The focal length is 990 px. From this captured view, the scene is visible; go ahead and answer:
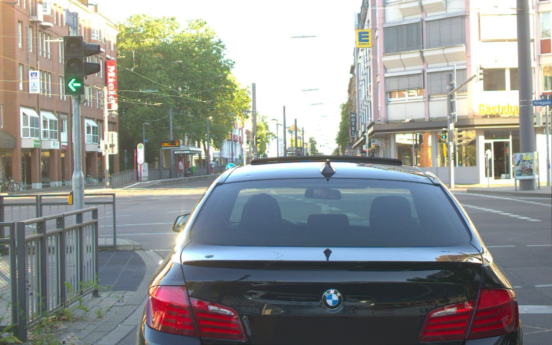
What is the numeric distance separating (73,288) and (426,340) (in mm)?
5528

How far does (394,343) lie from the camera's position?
3826 millimetres

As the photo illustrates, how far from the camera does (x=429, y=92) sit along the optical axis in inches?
2538

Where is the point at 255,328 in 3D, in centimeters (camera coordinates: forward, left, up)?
(383, 7, -62)

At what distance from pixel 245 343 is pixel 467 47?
53.9 m

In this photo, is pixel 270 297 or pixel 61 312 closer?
pixel 270 297

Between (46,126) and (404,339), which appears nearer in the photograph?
(404,339)

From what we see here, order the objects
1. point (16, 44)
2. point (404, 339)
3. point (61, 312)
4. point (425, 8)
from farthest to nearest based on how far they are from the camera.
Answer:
point (16, 44) → point (425, 8) → point (61, 312) → point (404, 339)

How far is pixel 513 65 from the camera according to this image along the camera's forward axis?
184 feet

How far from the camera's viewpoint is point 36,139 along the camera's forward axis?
76453 millimetres

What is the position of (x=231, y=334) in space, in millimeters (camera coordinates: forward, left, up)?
(3927, 172, -656)

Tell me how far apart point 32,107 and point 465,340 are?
7540cm

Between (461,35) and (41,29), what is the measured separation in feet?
124

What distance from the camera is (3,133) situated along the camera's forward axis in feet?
231

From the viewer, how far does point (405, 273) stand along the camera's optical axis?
389 centimetres

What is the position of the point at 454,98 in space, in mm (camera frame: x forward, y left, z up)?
(57527, -10533, 4113)

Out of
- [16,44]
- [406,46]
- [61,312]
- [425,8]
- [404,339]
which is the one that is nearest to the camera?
[404,339]

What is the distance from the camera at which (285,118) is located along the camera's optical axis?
76.3 meters

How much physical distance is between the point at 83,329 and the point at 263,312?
4978 millimetres

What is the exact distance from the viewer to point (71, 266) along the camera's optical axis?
899 centimetres

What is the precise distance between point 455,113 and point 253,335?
2154 inches

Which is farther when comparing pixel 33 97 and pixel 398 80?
pixel 33 97

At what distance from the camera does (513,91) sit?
56480mm
